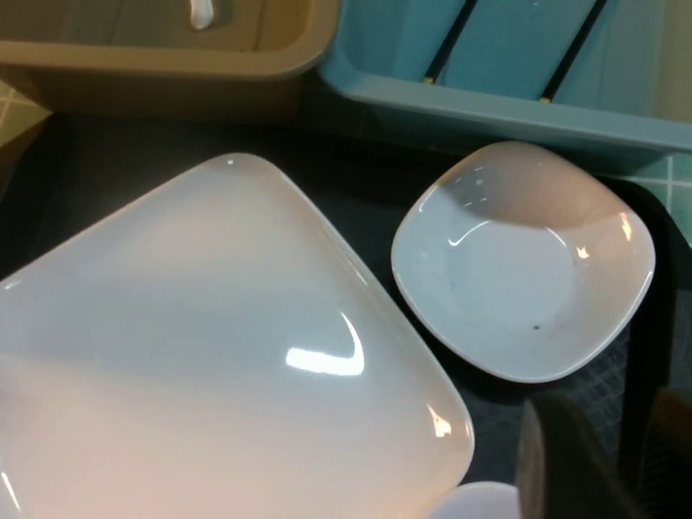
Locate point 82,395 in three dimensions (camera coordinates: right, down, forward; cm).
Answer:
(-14.0, 7.2, 35.3)

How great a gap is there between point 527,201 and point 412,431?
14.6cm

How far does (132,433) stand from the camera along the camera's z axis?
1.140 ft

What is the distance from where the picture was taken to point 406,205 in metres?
0.394

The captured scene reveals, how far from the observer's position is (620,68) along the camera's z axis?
1.344ft

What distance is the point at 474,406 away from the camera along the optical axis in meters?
0.347

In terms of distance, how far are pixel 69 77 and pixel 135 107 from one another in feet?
0.151

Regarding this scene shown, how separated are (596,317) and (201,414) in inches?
8.53

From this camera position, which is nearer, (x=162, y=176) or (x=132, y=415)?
(x=132, y=415)

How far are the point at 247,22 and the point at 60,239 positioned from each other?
184mm

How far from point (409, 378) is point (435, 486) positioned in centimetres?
5.7

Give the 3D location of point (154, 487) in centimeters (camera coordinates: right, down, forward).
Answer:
(-9.8, 11.7, 34.0)

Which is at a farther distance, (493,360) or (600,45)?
(600,45)

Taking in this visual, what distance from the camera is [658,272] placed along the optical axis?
355 millimetres

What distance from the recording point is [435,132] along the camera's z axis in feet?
1.279

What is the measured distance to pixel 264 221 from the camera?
1.263ft

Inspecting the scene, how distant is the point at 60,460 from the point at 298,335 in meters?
0.136

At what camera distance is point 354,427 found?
34.6 cm

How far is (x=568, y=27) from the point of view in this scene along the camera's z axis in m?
0.425

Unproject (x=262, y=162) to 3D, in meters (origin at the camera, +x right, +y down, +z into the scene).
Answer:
(-0.049, -0.058, 0.393)
